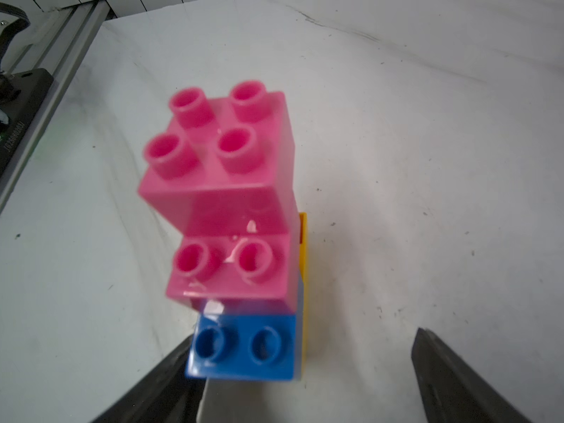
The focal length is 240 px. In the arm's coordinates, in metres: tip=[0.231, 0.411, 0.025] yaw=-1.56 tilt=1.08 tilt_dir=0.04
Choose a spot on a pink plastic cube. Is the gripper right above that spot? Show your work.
Pink plastic cube: pixel (217, 178)
Where the gripper would land: (310, 349)
Offset right in the picture ≈ -0.018 m
Offset up in the picture ≈ 0.022 m
Picture right, in the arm's axes = (cos(yaw), sin(yaw)) = (cos(-1.56), sin(-1.56)) = (0.011, -1.000)
Picture up, in the arm's axes = (-sin(yaw), cos(yaw)) = (1.000, 0.011)
Move = offset right * picture right + offset up * picture up = -0.018 * (0.011, -1.000) + 0.022 * (1.000, 0.011) = (0.022, 0.018) m
Target = tip + move = (0.231, 0.411) + (0.022, 0.018) = (0.253, 0.429) m
Distance to move = sqrt(0.022^2 + 0.018^2) = 0.028 m
Lined up (within 0.02 m)? 0.028 >= 0.02, so no
